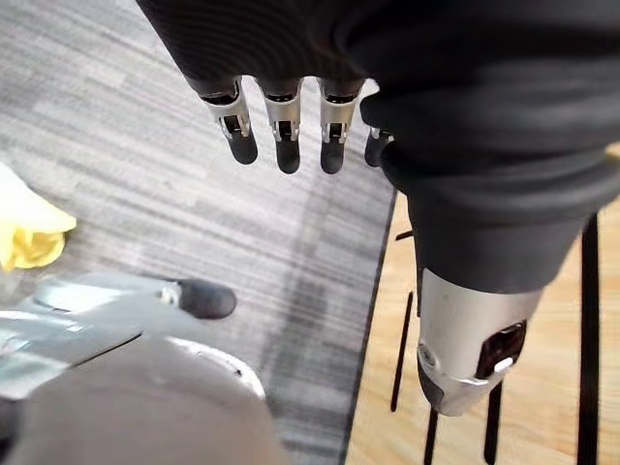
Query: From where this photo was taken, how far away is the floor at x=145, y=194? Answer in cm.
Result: That's 57.4 cm.
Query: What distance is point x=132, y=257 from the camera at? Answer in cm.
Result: Approximately 54.5 cm.
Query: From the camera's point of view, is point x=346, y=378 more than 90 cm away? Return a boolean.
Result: false
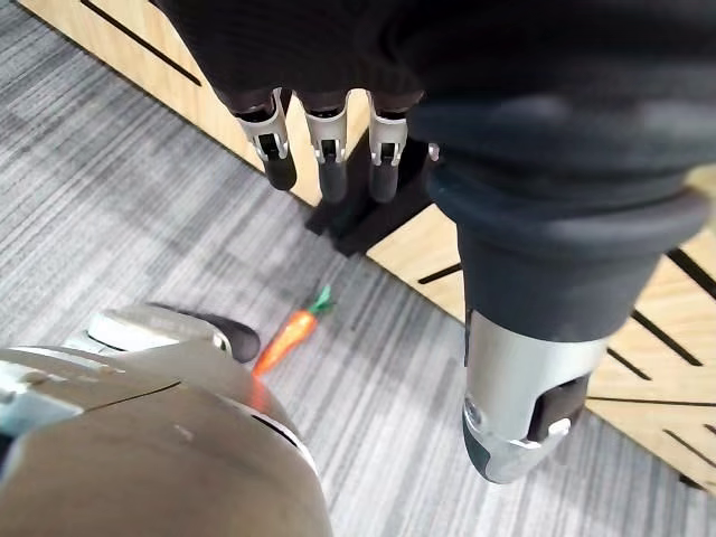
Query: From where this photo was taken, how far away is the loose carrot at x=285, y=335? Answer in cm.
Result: That's 61.7 cm.
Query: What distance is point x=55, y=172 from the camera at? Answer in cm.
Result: Approximately 56.4 cm.
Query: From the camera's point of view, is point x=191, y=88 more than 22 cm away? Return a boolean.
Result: true
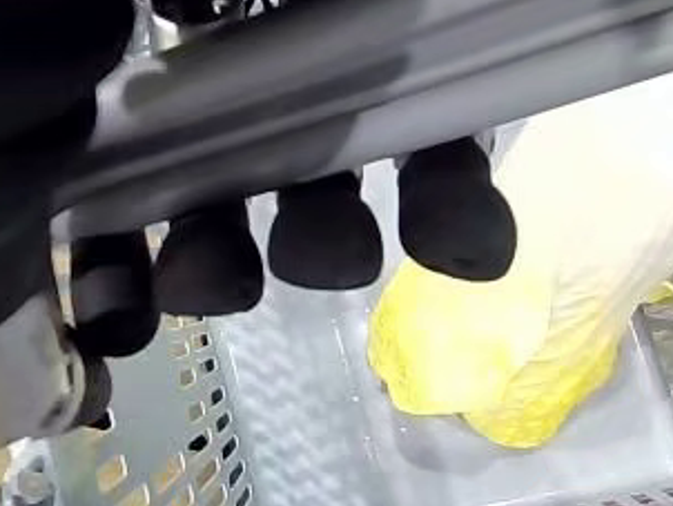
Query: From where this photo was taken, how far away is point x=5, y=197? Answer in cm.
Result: That's 5.7 cm.
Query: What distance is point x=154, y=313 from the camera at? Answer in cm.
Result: Approximately 12.1 cm.
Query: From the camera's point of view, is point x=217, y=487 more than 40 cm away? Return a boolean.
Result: false
